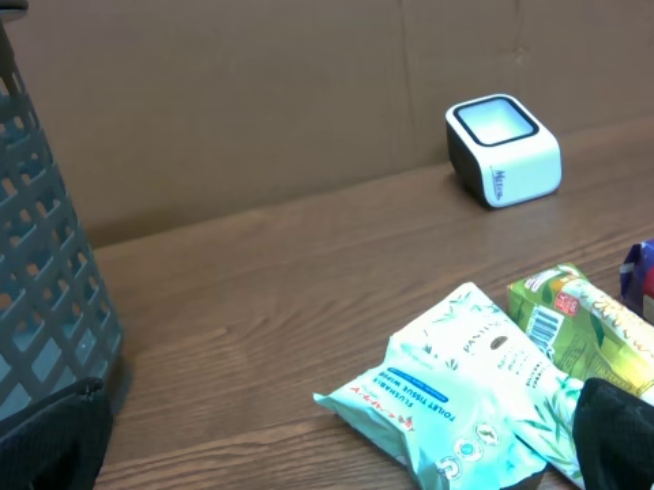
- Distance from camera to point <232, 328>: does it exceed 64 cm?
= No.
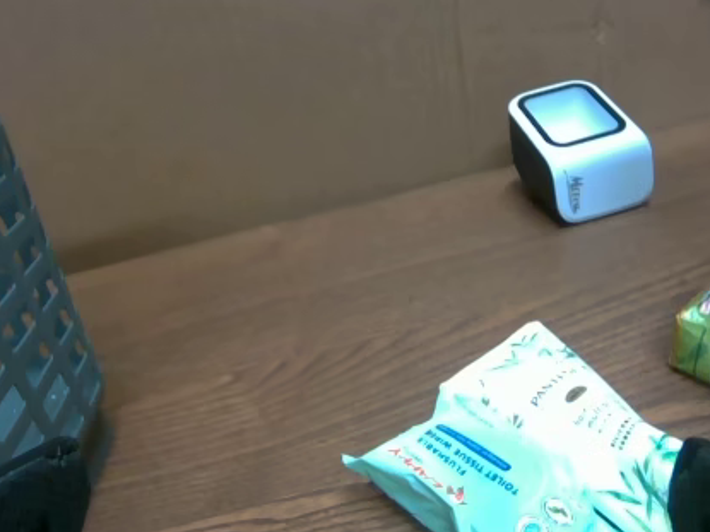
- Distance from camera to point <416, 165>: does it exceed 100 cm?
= No.
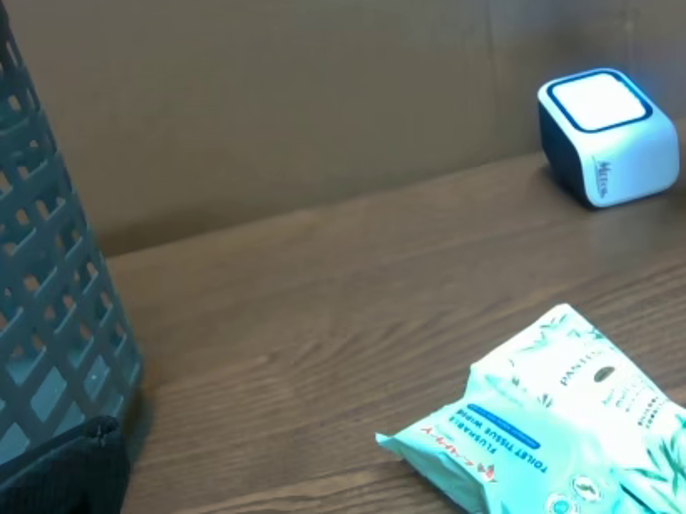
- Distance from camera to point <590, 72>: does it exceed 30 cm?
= Yes.
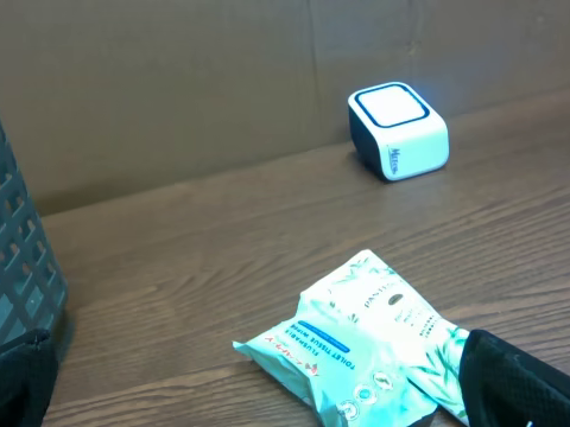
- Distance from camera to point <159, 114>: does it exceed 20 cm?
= Yes.
